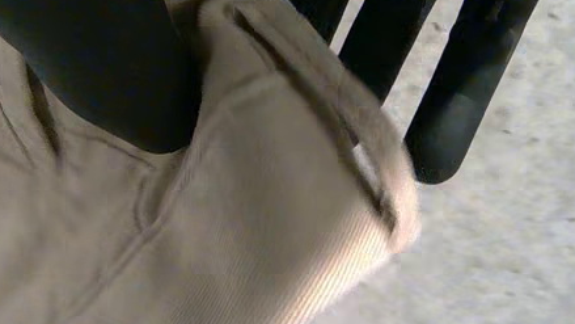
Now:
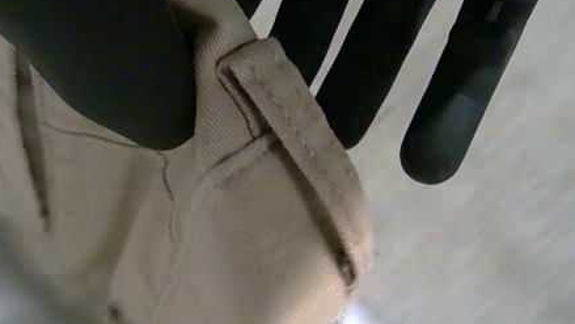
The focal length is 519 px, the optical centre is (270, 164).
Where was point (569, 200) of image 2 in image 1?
[468, 287]
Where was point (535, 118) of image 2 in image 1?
[442, 219]
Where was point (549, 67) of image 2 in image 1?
[454, 178]
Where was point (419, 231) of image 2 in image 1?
[350, 307]
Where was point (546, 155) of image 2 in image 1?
[451, 250]
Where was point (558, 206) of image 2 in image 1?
[460, 292]
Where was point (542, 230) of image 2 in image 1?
[448, 311]
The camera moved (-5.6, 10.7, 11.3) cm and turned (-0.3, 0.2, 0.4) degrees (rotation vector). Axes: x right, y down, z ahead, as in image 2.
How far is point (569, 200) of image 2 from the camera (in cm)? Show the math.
Match in image 1: (468, 287)
Lens distortion: small
Without the rotation = (468, 287) rotated by (0.3, -0.2, -0.4) degrees = (467, 283)
Shift in x = 467 - 569 = -102 px
Pixels from centre = 467 - 270 = 197 px
Depth = (focal length * move right - pixels from centre * move ahead) / shift = (519 * (-5.6) - 197 * 11.3) / (-102) = (-2906.4 - 2226.1) / (-102) = -5132.5 / (-102) = 50.3 cm
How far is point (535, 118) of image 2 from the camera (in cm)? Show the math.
Match in image 1: (442, 219)
Lens distortion: small
Without the rotation = (442, 219) rotated by (0.3, -0.2, -0.4) degrees = (440, 215)
Shift in y = 215 - 118 = 97 px
Pixels from centre = 215 - 164 = 51 px
Depth = (focal length * move down - pixels from centre * move ahead) / shift = (519 * 10.7 - 51 * 11.3) / 97 = (5553.3 - 576.3) / 97 = 4977 / 97 = 51.3 cm
